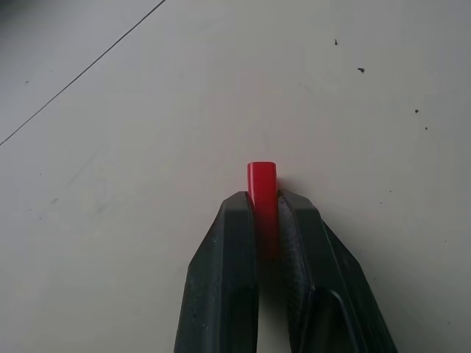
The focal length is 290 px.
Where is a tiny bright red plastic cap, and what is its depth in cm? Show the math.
Pixel: (260, 172)
Opposite edges: (261, 161), (265, 258)
Size in the image = √((265 - 261)² + (258 - 161)²) = 97 px
True size ≈ 3.1 cm
Depth = focal length × true size / size in the image = 290 × 3.1 / 97 = 9.3 cm
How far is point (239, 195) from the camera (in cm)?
9.1
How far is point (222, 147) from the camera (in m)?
0.116
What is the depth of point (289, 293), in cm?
7.2
